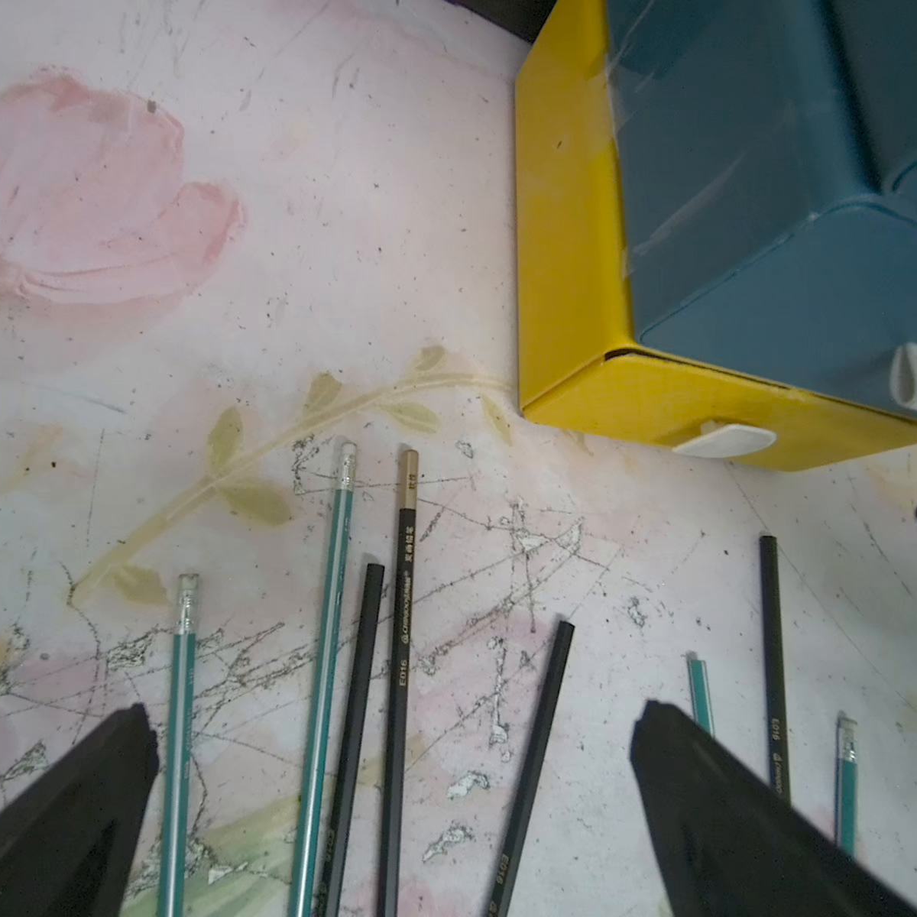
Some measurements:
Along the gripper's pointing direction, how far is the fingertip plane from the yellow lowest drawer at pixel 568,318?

15.6 cm

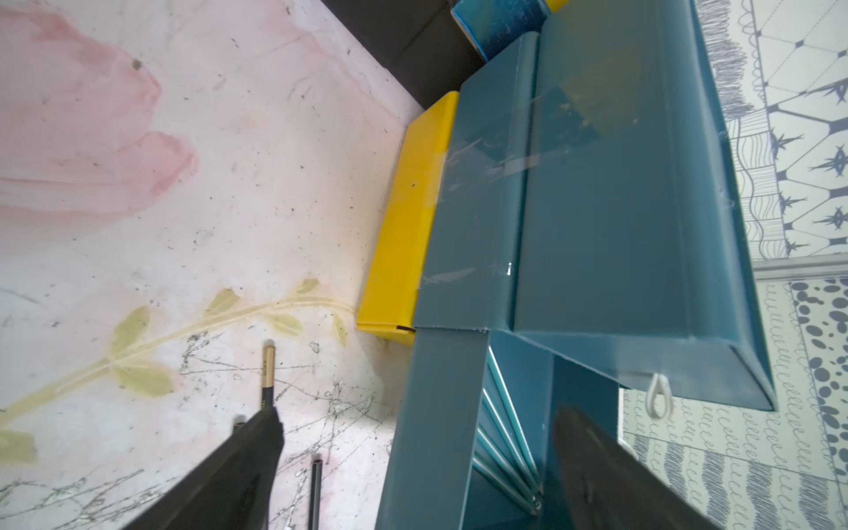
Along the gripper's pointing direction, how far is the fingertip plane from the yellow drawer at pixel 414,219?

16.3 cm

